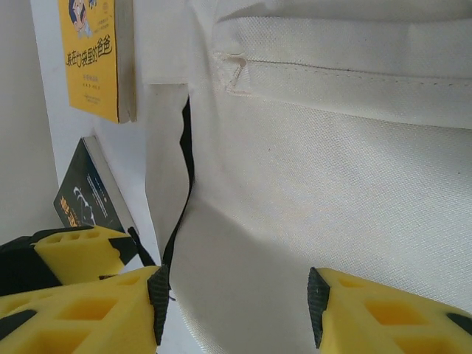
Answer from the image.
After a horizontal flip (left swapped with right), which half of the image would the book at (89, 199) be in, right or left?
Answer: right
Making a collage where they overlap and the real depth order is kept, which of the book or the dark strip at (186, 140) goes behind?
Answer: the book
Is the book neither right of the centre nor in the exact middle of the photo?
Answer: yes
